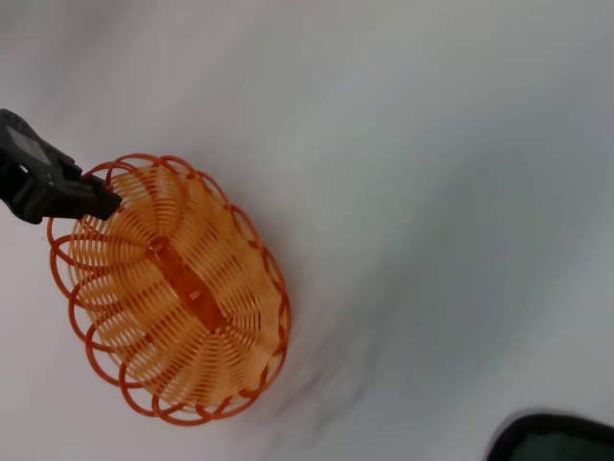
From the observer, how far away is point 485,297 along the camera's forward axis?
322mm

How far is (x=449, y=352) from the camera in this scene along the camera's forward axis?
32.1 centimetres

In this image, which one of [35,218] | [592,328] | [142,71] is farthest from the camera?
[142,71]

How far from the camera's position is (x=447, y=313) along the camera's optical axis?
1.062 ft

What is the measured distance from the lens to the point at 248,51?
0.37 meters

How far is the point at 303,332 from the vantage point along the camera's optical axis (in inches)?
13.20

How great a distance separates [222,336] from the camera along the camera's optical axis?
1.042ft

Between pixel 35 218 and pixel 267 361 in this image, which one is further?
pixel 267 361

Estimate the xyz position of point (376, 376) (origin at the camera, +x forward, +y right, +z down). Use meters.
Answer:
(0.325, 0.046, 0.083)

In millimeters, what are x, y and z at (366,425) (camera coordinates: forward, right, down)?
(323, 40, 108)

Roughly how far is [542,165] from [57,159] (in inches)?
9.68

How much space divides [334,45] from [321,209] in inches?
3.93

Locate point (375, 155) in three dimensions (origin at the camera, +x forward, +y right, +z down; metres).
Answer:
(0.343, 0.049, -0.040)

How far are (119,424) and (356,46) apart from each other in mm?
261

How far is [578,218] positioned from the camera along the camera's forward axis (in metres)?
0.32

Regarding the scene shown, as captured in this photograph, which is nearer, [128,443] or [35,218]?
[35,218]

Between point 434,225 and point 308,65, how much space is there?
4.77 inches

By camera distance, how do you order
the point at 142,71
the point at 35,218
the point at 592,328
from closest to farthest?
1. the point at 35,218
2. the point at 592,328
3. the point at 142,71

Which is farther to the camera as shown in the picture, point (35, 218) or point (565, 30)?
point (565, 30)

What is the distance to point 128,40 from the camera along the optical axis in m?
0.39

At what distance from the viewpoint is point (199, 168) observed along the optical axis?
1.182 ft

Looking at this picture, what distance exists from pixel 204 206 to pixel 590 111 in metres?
0.22

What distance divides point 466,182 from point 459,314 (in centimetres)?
7.3
